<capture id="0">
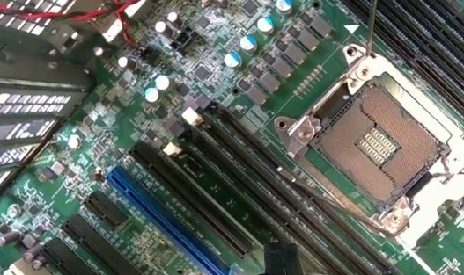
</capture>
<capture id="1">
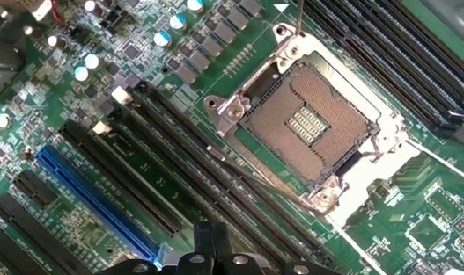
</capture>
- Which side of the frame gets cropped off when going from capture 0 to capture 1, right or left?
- left
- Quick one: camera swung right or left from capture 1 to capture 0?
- left
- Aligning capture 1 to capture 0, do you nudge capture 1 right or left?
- right
